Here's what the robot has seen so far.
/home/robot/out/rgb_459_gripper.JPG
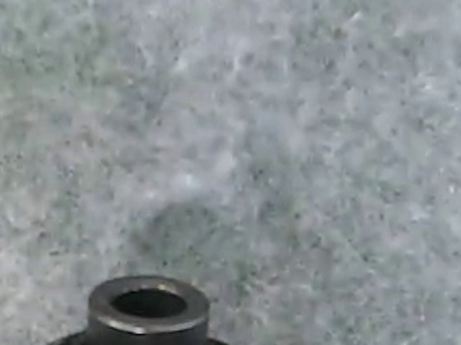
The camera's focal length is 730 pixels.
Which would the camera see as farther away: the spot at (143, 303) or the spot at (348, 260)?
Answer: the spot at (348, 260)
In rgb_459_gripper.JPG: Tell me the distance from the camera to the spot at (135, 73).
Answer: about 149 mm
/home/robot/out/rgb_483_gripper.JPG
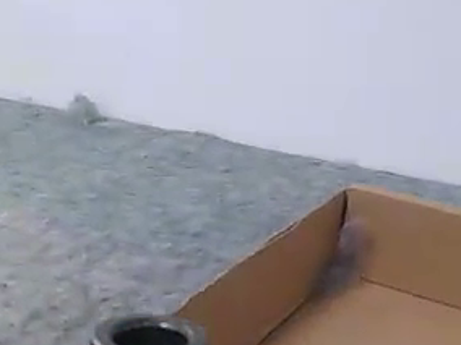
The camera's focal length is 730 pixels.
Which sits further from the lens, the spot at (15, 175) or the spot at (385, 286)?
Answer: the spot at (15, 175)
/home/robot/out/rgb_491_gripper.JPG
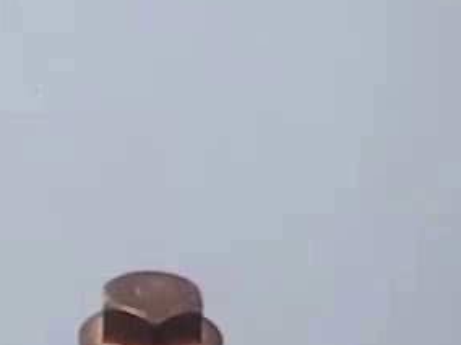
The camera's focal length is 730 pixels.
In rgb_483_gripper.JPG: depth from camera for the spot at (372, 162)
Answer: about 449 mm
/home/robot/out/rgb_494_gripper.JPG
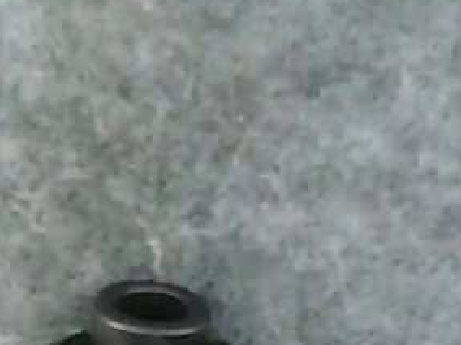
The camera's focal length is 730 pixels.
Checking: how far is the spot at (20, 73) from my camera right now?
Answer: about 112 mm
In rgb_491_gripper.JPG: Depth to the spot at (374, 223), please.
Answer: about 374 mm
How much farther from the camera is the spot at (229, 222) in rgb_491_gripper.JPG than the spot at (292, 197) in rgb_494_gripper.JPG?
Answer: 263 mm
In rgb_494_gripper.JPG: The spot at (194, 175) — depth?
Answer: about 117 mm
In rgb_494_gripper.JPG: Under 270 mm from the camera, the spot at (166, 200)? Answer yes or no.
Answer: yes
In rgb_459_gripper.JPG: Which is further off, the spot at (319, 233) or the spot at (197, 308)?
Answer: the spot at (319, 233)
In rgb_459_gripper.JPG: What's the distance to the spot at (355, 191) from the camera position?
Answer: about 154 mm
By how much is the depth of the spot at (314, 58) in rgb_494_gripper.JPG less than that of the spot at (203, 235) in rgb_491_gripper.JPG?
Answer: 270 mm
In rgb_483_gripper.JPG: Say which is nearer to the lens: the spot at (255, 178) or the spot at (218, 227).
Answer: the spot at (218, 227)
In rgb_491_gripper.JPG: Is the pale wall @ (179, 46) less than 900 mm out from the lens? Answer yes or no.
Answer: yes
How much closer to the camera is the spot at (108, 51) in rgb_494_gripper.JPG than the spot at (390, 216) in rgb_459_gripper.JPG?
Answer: 43 mm
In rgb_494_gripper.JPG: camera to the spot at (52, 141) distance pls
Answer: about 115 mm
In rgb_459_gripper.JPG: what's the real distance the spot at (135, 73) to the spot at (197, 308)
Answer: about 56 mm
